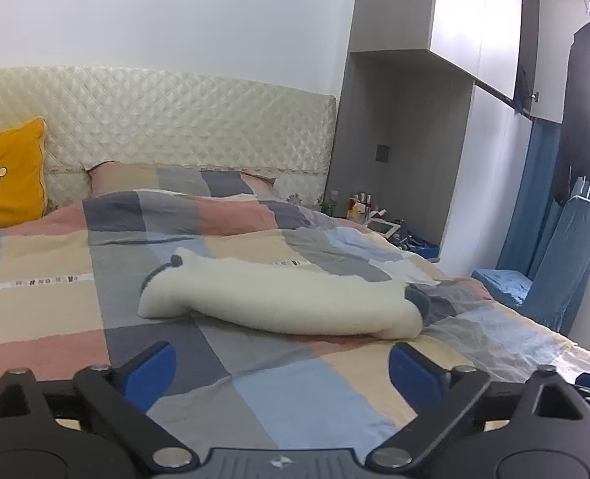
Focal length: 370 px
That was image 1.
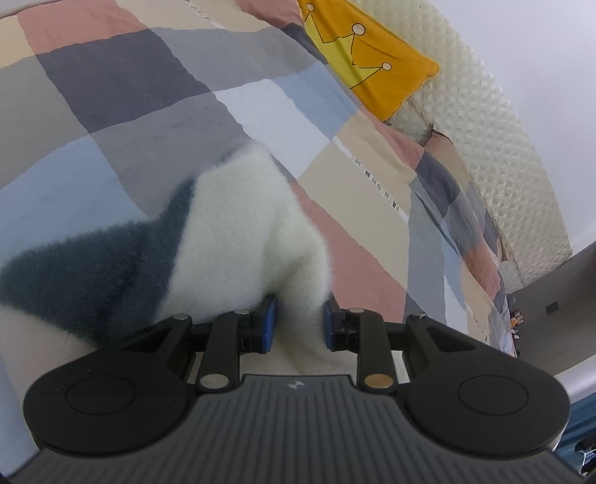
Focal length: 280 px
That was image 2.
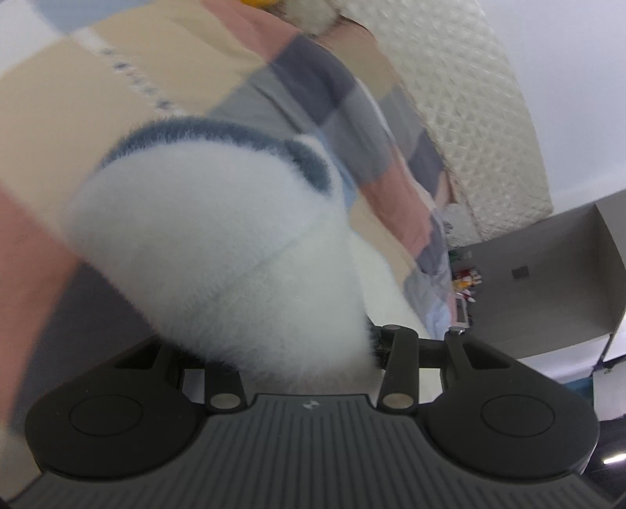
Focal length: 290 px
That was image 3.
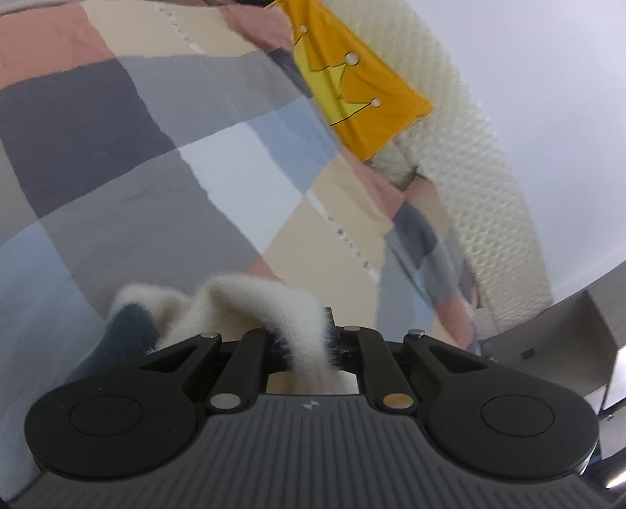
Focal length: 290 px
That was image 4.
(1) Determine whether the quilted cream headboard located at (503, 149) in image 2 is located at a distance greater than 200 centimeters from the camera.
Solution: No.
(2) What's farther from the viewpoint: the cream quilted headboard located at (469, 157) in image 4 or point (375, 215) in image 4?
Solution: The cream quilted headboard located at (469, 157) in image 4.
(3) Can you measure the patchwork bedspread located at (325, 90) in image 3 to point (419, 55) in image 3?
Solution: 39 centimeters.
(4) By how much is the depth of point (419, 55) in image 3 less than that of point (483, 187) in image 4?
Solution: 33 centimeters.
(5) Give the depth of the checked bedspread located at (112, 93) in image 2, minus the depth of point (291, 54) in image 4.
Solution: -45 centimeters.
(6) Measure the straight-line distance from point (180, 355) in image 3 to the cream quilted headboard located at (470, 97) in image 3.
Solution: 96 centimeters.
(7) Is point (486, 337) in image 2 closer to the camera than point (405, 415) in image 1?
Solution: No.
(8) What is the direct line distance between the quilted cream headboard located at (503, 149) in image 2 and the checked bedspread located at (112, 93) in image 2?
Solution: 126 centimeters.
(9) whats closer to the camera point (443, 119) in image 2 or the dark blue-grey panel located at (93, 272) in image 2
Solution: The dark blue-grey panel located at (93, 272) in image 2.
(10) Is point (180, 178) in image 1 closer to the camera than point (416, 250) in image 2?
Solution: No.
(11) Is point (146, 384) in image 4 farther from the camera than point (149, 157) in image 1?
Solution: No.
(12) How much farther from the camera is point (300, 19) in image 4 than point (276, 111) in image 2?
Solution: 30 centimeters.
